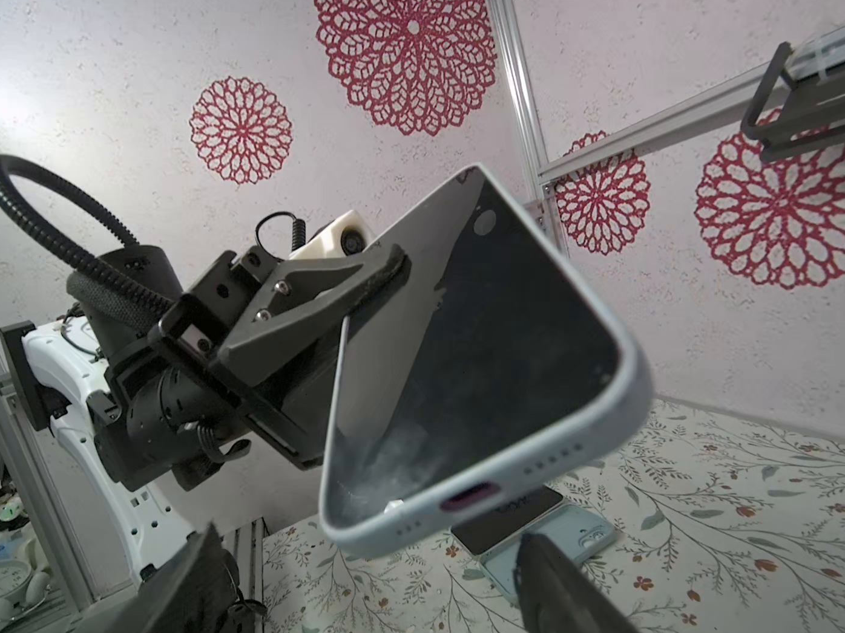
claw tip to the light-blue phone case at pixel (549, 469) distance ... 4.9 centimetres
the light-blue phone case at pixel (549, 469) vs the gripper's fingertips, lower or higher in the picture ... higher
